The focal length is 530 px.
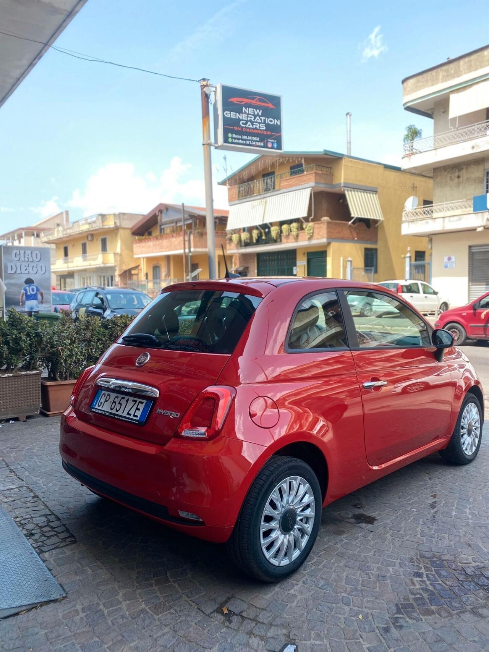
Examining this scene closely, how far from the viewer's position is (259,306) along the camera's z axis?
3135mm

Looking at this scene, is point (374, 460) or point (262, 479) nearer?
point (262, 479)

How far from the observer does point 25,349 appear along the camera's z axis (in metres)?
6.00

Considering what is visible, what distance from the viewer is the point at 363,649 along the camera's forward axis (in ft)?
7.83

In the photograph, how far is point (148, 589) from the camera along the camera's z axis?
2.83 m

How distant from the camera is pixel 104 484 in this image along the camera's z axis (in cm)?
308

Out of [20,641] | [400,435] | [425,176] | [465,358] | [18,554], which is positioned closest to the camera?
[20,641]

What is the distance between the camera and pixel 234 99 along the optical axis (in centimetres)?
1364

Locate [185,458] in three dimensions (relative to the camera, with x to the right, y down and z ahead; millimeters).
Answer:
(-300, 672, 2670)

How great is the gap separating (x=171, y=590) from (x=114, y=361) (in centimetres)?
141

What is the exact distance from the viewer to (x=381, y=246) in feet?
111

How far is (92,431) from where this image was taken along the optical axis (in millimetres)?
3213

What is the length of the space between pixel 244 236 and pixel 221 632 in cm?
3507

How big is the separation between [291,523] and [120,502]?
97 cm

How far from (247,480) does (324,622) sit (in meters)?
0.77

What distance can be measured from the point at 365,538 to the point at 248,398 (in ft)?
4.69

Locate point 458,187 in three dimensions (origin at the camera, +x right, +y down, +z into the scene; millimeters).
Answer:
(10344, -6699, 25516)

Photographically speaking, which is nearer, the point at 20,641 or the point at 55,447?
the point at 20,641

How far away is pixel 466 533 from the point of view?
3.50 meters

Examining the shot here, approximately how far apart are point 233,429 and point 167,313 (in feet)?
3.95

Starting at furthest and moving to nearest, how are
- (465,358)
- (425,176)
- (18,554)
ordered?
(425,176), (465,358), (18,554)

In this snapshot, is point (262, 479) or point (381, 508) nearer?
point (262, 479)

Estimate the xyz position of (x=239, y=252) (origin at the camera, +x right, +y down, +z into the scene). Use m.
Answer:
(-0.34, -5.16, 37.16)
